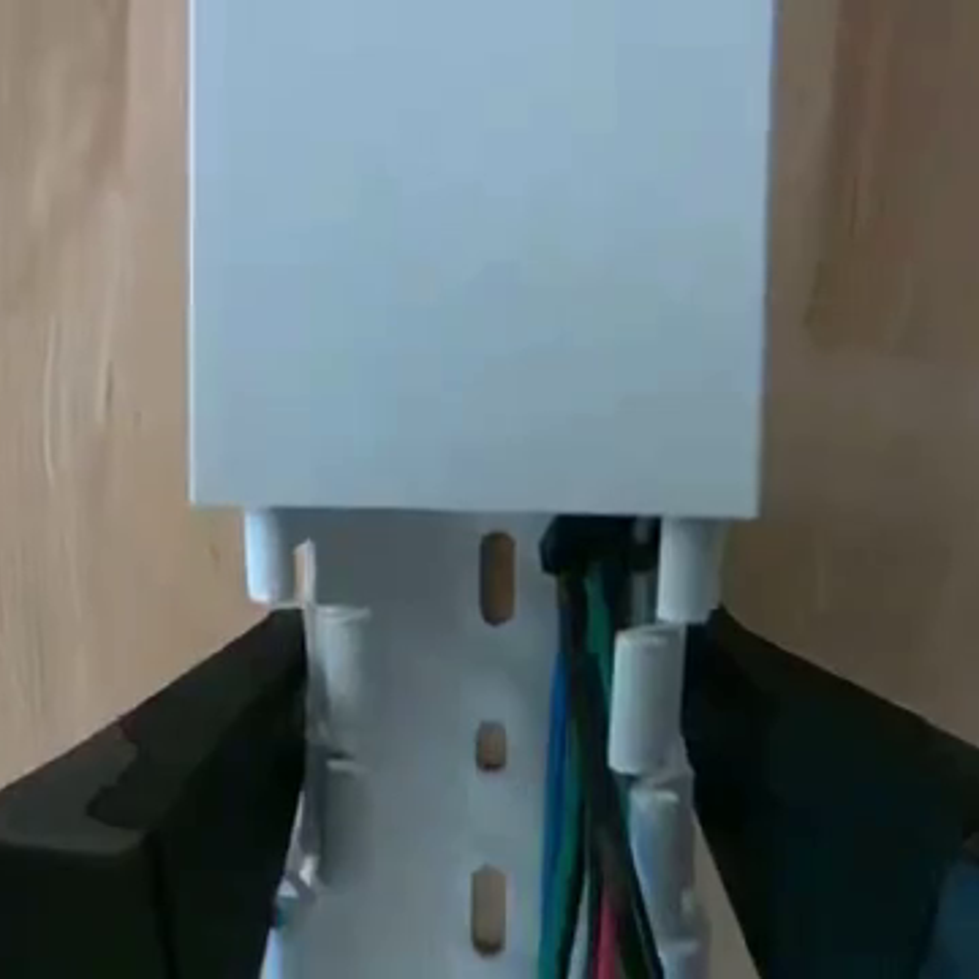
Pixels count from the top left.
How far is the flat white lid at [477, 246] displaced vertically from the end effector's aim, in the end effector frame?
Up by 0.050 meters
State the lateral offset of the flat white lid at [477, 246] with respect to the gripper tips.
Left by 0.004 meters
